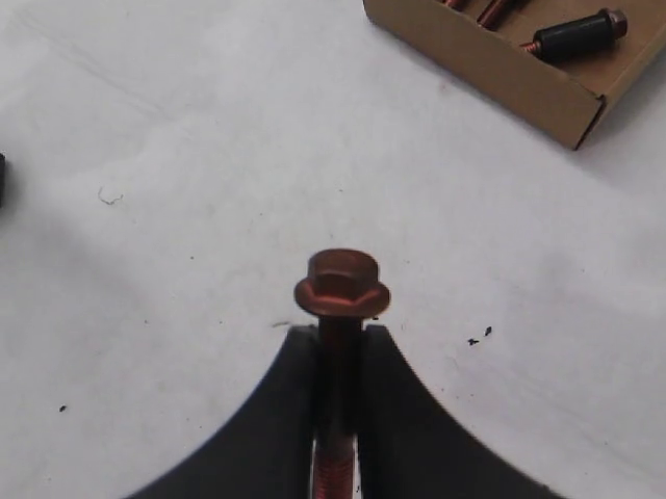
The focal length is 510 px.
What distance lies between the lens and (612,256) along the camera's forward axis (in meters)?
0.260

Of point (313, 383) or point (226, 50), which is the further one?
point (226, 50)

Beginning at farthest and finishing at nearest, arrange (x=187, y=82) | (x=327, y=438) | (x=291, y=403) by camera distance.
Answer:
(x=187, y=82) > (x=327, y=438) > (x=291, y=403)

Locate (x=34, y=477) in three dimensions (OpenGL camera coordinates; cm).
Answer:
(-15.8, -13.1, -26.9)

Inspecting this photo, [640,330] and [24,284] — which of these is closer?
[640,330]

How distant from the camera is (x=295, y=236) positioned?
288 millimetres

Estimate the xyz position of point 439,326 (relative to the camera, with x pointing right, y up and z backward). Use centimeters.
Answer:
(5.3, -5.1, -26.2)

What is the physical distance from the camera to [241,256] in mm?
289

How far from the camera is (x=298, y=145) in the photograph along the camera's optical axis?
11.98 inches

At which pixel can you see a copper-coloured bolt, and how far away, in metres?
(341, 286), 0.100 metres

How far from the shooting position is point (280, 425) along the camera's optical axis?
3.02 inches

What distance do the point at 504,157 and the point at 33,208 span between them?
11.14 inches

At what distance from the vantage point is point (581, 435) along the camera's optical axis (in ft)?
0.784

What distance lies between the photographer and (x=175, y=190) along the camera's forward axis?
0.307m

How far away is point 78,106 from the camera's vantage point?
0.335m

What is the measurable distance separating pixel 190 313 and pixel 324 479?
0.187 meters

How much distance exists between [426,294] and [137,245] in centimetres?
16.8

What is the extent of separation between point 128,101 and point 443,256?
22.2cm
